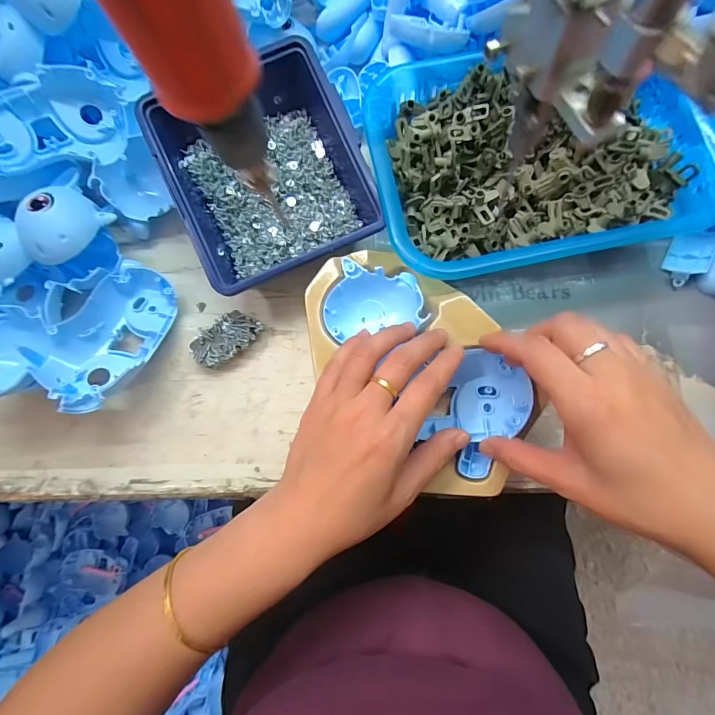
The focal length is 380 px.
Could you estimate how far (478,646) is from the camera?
0.284 m

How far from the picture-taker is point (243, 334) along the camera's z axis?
31.1 centimetres

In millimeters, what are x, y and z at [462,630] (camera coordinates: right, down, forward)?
(81, 212, 296)

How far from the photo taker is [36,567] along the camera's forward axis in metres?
0.672

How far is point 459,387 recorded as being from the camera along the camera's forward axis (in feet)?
0.918

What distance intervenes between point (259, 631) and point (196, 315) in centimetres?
32.6

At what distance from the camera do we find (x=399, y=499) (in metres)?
0.227

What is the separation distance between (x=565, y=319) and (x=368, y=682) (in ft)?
0.887

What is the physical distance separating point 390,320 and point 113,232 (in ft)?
0.864

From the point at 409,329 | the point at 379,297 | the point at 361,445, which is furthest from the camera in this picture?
the point at 379,297

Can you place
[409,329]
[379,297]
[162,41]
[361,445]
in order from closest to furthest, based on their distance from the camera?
1. [162,41]
2. [361,445]
3. [409,329]
4. [379,297]

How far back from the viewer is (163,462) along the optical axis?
0.308m

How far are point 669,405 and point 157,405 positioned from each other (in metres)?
0.348

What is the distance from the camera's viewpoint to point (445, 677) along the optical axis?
0.856 feet

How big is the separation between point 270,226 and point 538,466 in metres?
0.277

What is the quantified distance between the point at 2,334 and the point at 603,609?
119.3 cm

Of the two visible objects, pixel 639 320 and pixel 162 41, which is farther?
pixel 639 320

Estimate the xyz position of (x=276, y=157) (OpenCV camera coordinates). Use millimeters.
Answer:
(-71, -174, 330)

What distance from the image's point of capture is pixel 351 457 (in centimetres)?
21.2

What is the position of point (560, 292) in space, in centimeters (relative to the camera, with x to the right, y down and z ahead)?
(17.5, -5.6, 32.7)

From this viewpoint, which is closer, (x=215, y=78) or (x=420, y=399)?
(x=215, y=78)

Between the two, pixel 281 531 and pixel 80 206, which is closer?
pixel 281 531

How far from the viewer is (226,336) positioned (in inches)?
12.14
